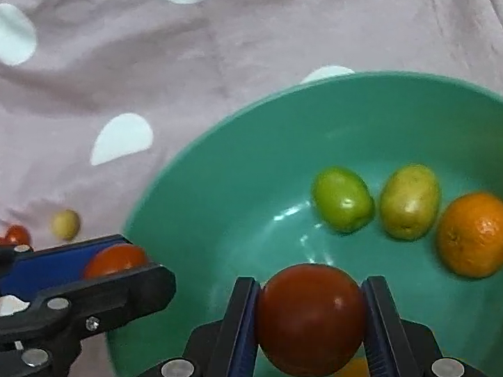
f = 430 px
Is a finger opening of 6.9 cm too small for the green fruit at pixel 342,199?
no
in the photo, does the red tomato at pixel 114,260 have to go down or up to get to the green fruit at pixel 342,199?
up
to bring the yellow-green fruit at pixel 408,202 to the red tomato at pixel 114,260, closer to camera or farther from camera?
closer
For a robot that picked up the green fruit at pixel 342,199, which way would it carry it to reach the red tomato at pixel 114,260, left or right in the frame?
left
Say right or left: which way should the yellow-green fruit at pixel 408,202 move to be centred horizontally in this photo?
left
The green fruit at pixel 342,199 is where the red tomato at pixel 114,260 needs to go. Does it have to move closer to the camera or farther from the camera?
farther
